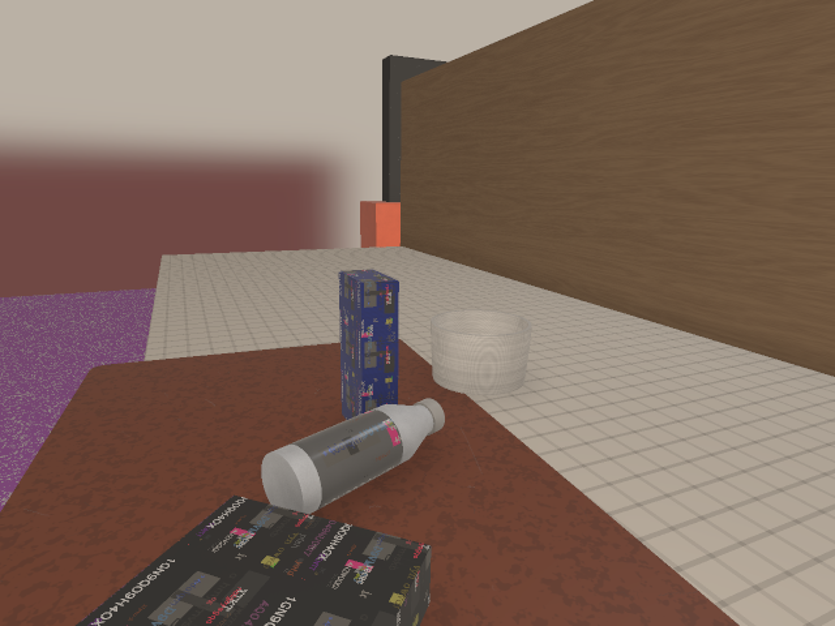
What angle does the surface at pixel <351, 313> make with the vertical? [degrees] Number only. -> 0
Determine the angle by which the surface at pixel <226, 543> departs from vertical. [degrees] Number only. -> 90
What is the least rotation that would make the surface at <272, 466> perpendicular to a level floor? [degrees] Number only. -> 0
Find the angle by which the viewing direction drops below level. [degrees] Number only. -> 14
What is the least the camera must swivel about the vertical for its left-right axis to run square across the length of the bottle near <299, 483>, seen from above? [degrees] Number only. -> 42
